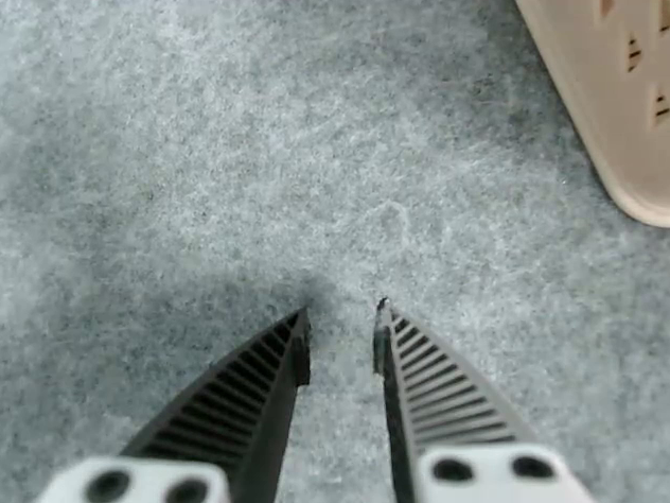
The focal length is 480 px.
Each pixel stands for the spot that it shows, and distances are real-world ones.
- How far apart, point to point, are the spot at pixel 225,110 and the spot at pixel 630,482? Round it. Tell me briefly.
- Best guess: 0.17 metres.
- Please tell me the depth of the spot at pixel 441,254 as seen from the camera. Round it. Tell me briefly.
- I'd say 0.15 metres.
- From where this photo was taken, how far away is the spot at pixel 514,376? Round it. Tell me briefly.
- Close to 0.14 metres.
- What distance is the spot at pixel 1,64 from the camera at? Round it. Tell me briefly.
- 0.18 metres, roughly.
